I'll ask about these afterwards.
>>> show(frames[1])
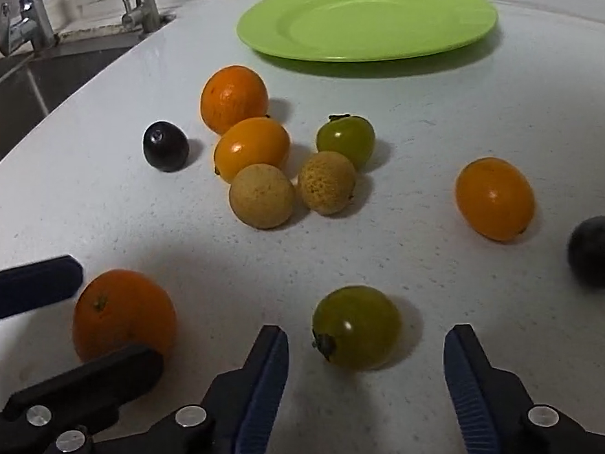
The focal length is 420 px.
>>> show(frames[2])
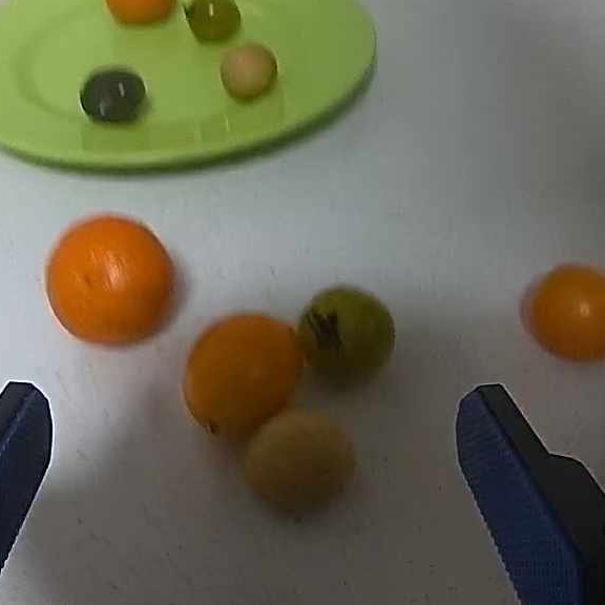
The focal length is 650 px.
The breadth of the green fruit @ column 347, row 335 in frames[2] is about 28 mm.
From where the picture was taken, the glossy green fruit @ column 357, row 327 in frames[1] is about 124 mm away.
